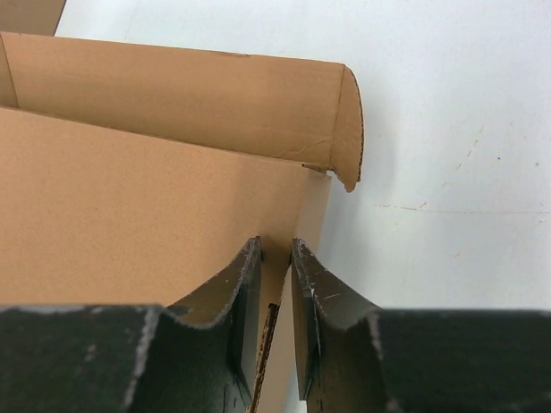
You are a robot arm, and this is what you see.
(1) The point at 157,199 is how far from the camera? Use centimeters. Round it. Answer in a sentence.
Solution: The point at 157,199 is at a depth of 17 centimeters.
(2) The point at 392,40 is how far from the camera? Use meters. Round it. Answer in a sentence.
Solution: The point at 392,40 is at a depth of 0.27 meters.
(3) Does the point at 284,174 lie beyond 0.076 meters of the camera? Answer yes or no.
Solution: yes
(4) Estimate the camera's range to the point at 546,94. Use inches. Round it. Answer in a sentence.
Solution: Looking through the camera, the point at 546,94 is about 9 inches away.
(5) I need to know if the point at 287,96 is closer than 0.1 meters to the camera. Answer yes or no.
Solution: no
